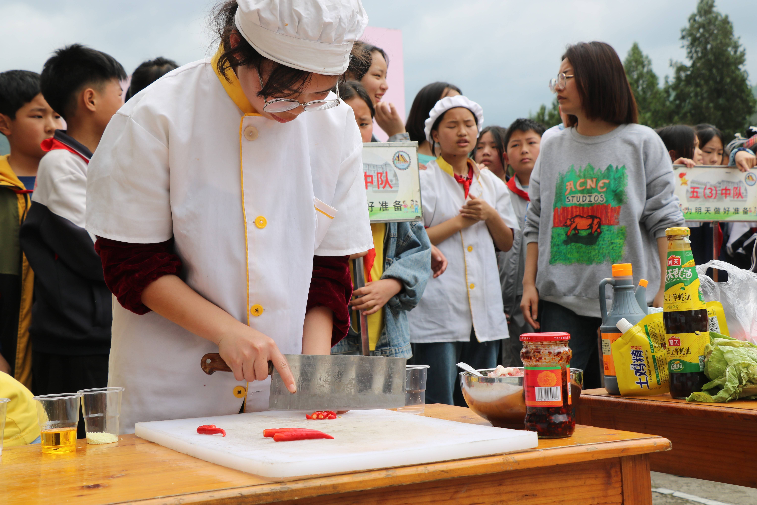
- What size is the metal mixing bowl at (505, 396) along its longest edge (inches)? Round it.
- approx. 7 inches
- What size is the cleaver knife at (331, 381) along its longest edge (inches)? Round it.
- approx. 12 inches
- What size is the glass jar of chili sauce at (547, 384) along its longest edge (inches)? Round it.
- approx. 6 inches
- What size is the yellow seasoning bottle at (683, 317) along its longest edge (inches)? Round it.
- approx. 12 inches
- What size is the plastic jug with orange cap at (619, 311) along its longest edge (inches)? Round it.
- approx. 10 inches
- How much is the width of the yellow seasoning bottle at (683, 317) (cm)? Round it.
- approx. 8 centimeters
